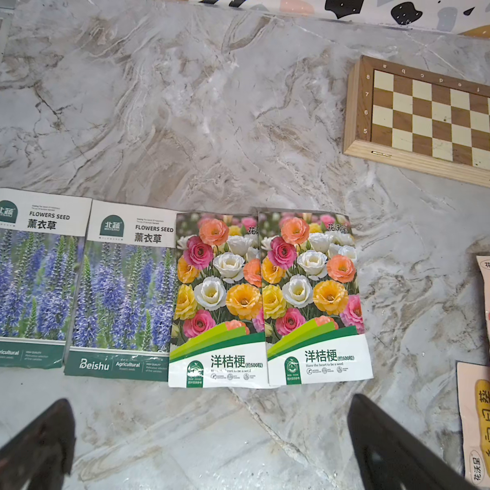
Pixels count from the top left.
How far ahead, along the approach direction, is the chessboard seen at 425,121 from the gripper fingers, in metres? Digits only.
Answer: 0.313
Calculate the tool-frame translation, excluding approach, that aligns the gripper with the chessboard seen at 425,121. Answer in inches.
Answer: right by 10.4; up by 2.9
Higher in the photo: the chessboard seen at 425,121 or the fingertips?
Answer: the chessboard seen at 425,121
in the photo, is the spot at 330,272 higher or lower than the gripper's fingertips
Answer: higher
